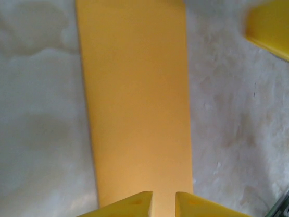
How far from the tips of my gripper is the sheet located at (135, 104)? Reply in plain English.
3.2 inches, roughly.
